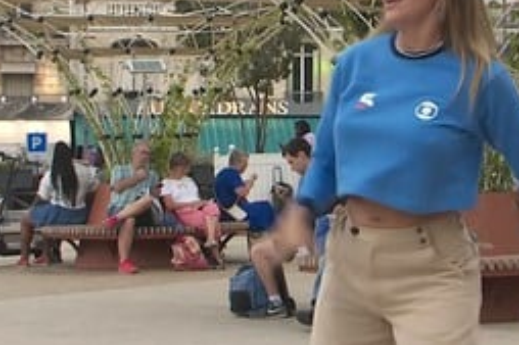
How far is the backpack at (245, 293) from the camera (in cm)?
959.4
